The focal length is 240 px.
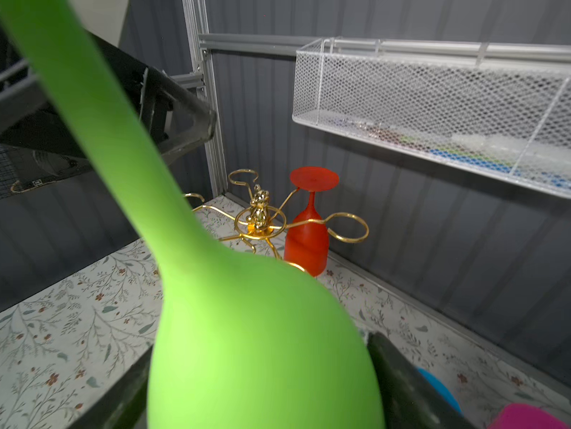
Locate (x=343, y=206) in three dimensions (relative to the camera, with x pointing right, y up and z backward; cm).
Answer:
(14.6, 1.9, -62.5)

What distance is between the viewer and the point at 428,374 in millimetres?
307

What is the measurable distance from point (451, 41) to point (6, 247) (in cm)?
95.4

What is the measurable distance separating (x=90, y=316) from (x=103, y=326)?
0.05 m

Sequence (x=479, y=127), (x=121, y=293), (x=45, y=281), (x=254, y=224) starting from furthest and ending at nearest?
1. (x=45, y=281)
2. (x=121, y=293)
3. (x=479, y=127)
4. (x=254, y=224)

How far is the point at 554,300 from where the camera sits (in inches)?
16.75

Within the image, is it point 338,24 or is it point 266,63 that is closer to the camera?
point 338,24

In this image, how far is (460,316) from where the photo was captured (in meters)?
0.55

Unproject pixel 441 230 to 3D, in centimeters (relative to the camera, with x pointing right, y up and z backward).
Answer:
(30.8, -2.9, -49.4)

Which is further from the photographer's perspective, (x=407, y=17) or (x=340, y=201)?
(x=340, y=201)

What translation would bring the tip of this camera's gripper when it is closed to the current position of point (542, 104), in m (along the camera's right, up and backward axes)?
(0.258, 0.149, -0.151)

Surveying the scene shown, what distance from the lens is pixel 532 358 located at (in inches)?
19.20

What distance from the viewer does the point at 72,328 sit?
0.49 meters

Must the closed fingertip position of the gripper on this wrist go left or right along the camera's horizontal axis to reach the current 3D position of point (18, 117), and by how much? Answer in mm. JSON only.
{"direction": "left", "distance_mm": 99}

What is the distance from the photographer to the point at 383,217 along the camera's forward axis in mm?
564

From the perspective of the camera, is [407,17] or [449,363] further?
[449,363]

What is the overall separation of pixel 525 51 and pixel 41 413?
0.86 m

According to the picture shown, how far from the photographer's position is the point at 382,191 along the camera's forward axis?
1.770 feet

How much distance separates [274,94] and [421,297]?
591 mm

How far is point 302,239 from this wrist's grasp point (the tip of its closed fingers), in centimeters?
31.1

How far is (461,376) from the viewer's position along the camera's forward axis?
0.45 m

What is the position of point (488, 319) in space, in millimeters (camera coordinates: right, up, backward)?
(409, -199, -511)

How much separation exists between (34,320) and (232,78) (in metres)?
0.73

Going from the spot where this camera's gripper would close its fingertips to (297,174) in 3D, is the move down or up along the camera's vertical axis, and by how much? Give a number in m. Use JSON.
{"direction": "up", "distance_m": 0.108}

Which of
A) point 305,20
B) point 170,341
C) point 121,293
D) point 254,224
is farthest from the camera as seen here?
point 121,293

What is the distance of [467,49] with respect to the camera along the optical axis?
1.109 feet

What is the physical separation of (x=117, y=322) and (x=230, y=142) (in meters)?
0.57
